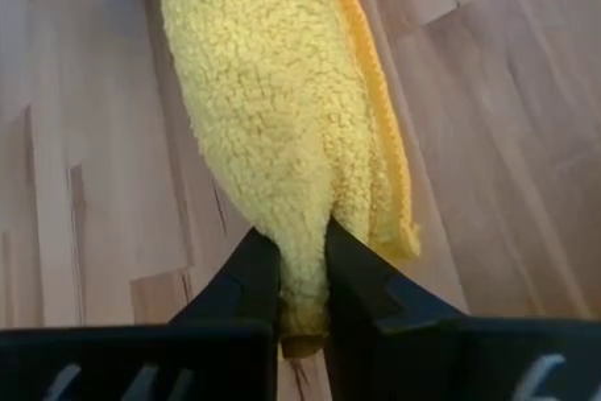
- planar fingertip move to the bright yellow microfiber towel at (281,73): 5 mm left, 40 mm up
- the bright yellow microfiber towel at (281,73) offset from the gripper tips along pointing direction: 7 mm
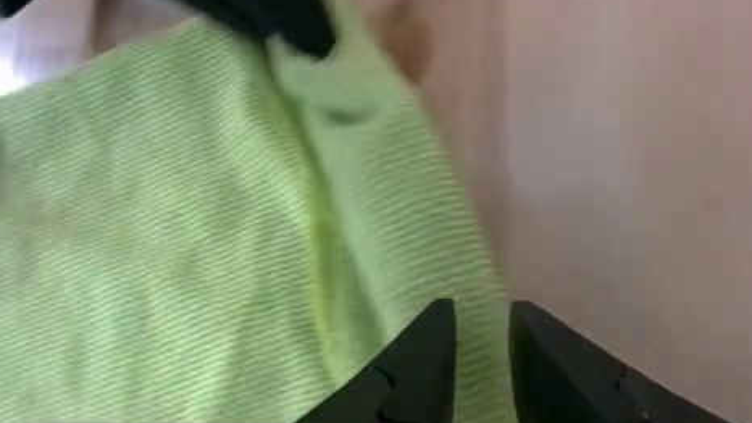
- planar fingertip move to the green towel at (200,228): 83 mm left, 4 mm up
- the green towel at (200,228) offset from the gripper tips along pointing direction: 50 mm
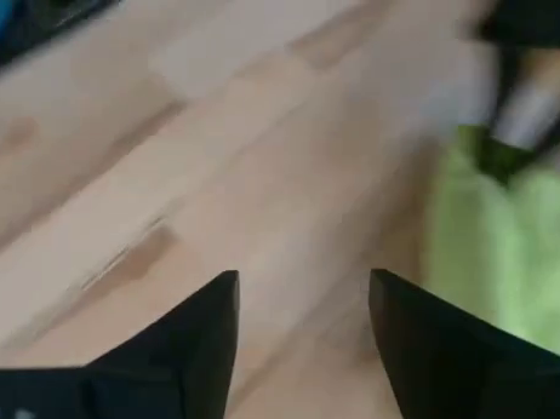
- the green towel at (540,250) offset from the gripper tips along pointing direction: 80 mm
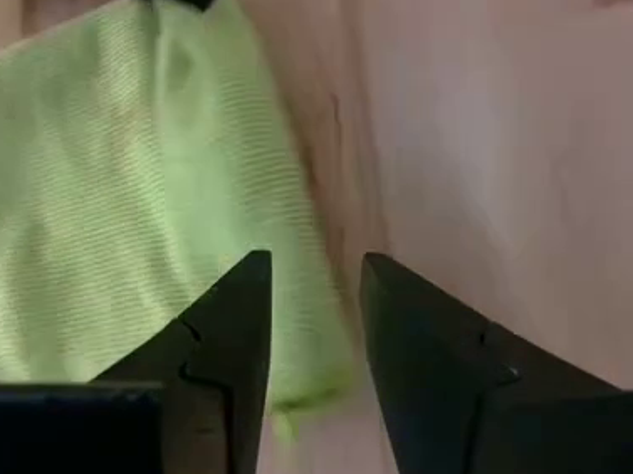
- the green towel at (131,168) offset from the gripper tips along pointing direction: 80 mm
